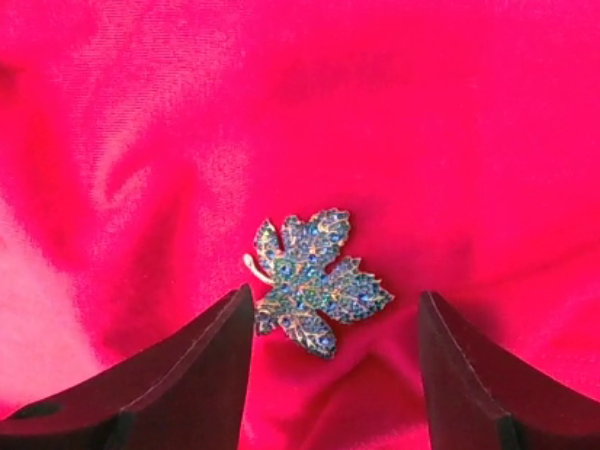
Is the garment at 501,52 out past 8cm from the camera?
yes

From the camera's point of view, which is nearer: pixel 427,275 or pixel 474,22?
pixel 474,22

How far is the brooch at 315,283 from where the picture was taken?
approx. 15.2cm

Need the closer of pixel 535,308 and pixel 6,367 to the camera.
pixel 535,308

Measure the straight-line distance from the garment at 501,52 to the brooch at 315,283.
approx. 7.4cm

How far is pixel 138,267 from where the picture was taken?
approx. 16.2cm

